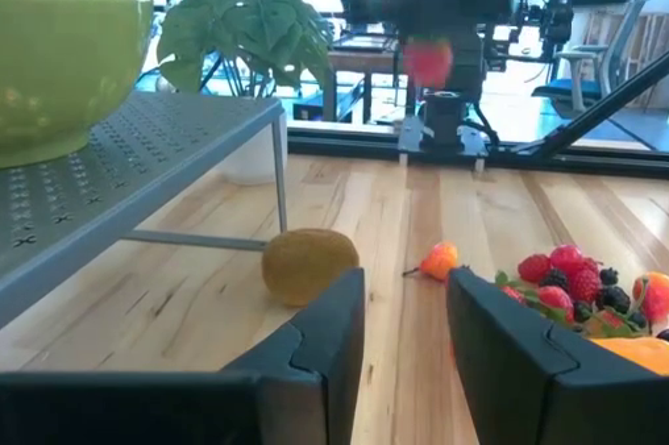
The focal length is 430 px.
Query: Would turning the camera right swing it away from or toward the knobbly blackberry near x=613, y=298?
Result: toward
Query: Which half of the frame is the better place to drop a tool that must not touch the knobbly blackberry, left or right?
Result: left
